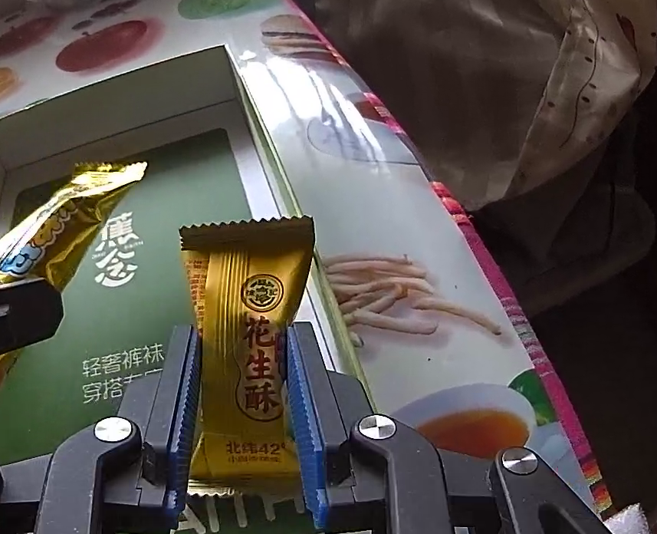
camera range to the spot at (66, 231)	14 centimetres
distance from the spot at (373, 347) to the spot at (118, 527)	10 centimetres
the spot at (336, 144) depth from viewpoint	22 centimetres
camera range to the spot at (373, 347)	15 centimetres
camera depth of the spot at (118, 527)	7 centimetres
